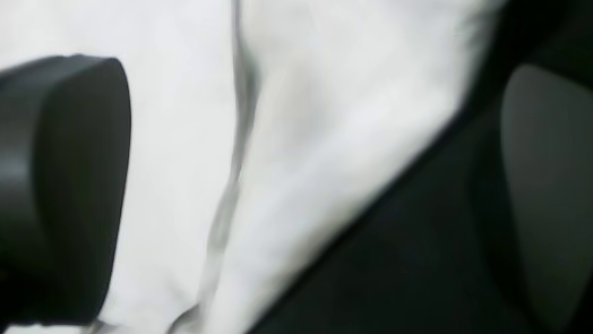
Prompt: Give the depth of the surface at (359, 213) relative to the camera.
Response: 204 mm

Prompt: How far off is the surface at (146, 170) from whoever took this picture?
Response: 301 mm

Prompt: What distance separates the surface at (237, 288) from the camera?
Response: 248 mm

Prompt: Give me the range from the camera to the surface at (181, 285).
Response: 278 mm

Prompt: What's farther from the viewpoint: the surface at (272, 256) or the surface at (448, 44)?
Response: the surface at (272, 256)

